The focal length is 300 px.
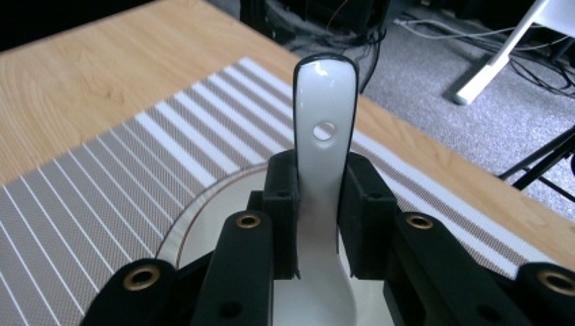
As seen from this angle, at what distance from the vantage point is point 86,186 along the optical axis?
0.242 meters

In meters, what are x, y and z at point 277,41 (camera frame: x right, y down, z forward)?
(-0.046, -0.574, 1.395)

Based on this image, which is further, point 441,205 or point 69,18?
point 69,18

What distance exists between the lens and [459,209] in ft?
0.831

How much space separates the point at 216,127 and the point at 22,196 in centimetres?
16.5

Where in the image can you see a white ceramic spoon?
[324, 128]

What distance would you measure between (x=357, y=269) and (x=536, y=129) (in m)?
1.553

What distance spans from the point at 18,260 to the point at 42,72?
0.720ft

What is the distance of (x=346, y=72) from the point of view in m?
0.082

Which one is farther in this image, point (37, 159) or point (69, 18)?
point (69, 18)

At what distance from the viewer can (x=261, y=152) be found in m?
0.275

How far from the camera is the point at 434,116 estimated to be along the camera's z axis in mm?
1238

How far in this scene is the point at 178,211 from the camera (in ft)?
0.771

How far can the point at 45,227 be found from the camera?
22.0 cm

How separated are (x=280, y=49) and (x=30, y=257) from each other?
0.322m

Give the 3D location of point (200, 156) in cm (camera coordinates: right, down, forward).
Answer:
(-7.9, -0.5, 26.8)

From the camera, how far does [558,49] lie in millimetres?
1474

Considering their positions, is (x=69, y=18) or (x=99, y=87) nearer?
(x=99, y=87)
